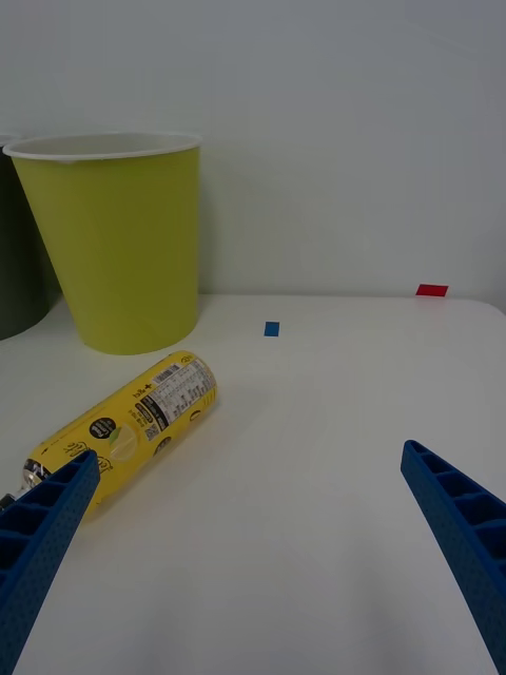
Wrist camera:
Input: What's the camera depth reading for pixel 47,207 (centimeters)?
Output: Looks like 40.6 cm.
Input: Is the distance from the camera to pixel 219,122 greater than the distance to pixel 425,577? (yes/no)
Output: Yes
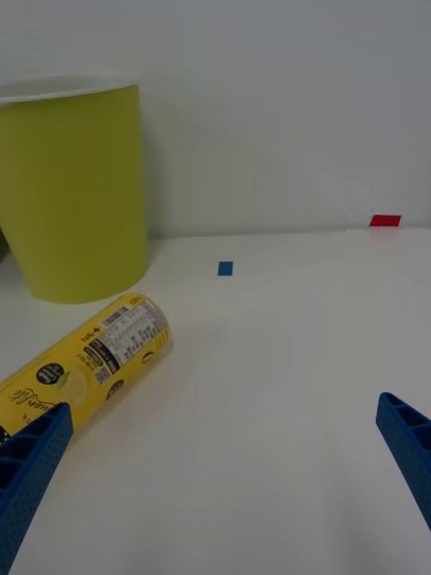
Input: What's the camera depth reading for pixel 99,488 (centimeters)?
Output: Looks like 29.4 cm.
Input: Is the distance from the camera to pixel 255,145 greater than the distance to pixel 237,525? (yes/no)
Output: Yes
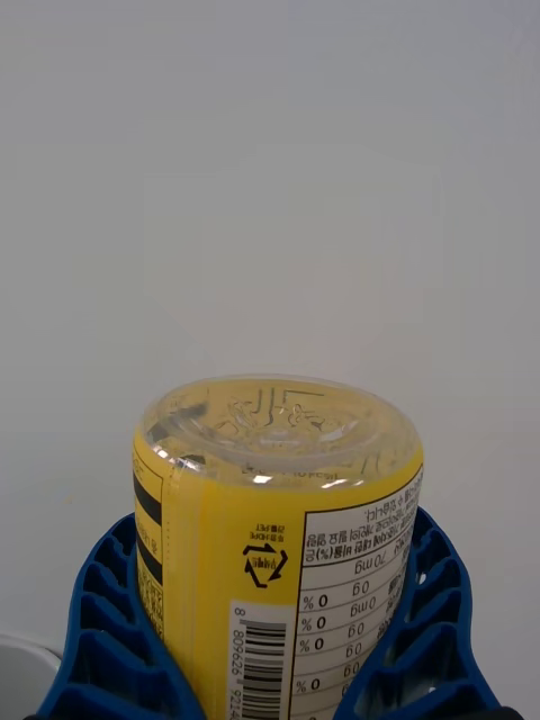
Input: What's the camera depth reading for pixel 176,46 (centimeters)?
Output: Looks like 22.1 cm.
